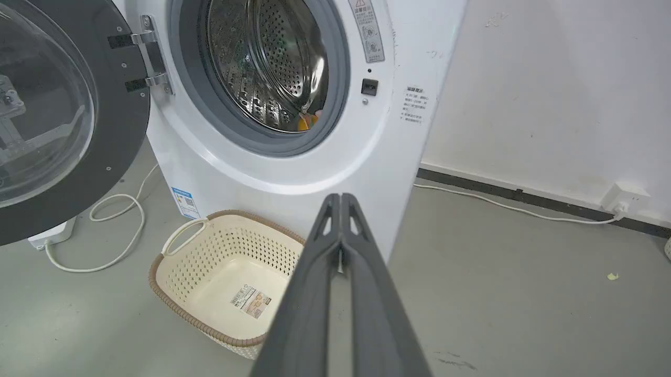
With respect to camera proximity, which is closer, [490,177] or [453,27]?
[453,27]

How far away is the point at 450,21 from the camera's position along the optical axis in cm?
27.8

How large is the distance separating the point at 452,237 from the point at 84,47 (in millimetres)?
944

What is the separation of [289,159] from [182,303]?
0.398 meters

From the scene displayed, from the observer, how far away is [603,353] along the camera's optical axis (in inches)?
20.96

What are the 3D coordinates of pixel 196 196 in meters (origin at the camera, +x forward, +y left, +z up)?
(0.673, 0.364, -0.022)

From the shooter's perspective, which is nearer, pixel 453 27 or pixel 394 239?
pixel 453 27

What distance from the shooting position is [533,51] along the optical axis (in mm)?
665

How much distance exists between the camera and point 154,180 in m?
0.950

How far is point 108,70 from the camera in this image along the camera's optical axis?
0.410 meters

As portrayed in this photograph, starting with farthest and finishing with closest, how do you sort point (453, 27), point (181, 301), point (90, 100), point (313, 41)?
point (313, 41) > point (181, 301) > point (90, 100) > point (453, 27)

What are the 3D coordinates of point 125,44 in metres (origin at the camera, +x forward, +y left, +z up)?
(0.417, 0.356, 0.245)

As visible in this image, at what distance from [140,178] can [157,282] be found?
0.669 meters

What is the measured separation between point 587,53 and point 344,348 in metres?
0.946

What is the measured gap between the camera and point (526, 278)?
0.685 metres

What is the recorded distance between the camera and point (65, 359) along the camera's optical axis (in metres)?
0.479

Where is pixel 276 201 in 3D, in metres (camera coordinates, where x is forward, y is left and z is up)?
(0.566, 0.129, -0.030)

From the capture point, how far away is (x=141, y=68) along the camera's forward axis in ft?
1.479

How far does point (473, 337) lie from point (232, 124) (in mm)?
706

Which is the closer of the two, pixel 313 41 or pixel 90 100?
pixel 90 100

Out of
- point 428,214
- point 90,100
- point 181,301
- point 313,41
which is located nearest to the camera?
point 90,100

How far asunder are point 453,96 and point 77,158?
35.90 inches

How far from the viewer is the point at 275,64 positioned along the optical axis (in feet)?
2.609
